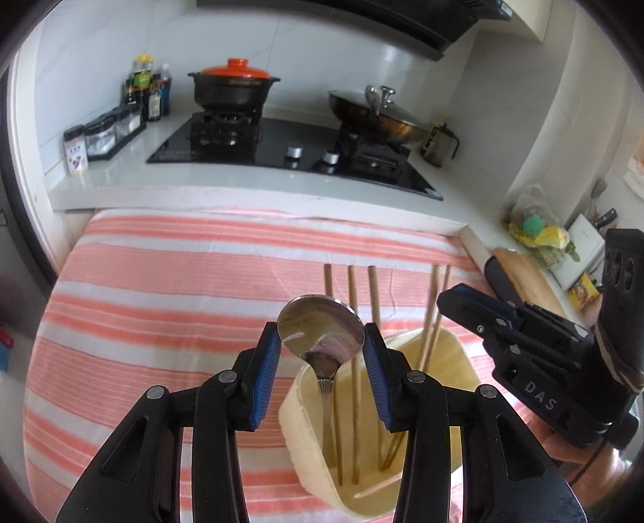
From the viewpoint of this shot, is the spot at <368, 462> under 0.1 metres away?
No.
From the viewpoint of this shot, is the spot at <442, 271> under 0.2 metres away?
No.
From the viewpoint of this shot, is the spot at <387, 294> under 0.7 metres away?
Yes.
From the viewpoint of this shot, is the spot at <441, 157> under 2 metres away?
Yes.
From the viewpoint of this shot, is the spot at <477, 274> under 0.2 metres away?
No.
From the viewpoint of this shot, is the spot at <459, 215> under 0.28 metres away?
No.
